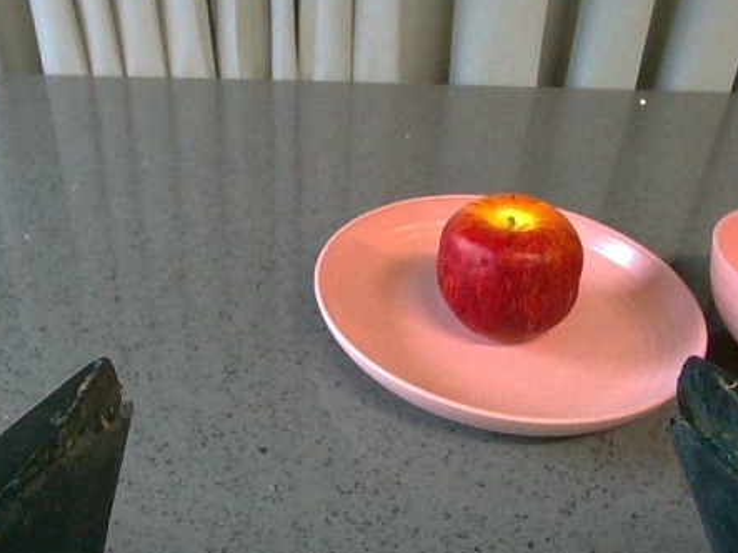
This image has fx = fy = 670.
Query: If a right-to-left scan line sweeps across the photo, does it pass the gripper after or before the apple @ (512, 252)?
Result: after
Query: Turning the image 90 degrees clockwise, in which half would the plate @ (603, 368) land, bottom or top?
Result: bottom
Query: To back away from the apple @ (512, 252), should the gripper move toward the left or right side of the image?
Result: left
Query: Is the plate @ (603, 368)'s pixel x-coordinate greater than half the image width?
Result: yes
